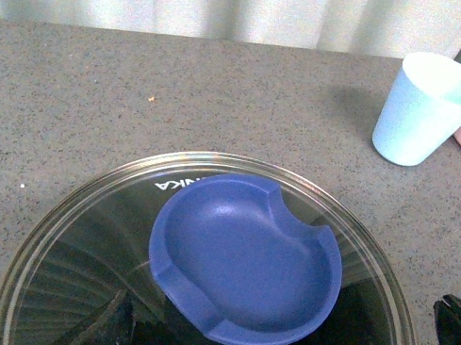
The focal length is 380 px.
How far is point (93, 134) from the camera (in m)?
0.314
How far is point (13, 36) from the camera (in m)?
0.374
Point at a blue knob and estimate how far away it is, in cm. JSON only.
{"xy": [245, 262], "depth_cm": 12.1}
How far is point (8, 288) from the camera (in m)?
0.143
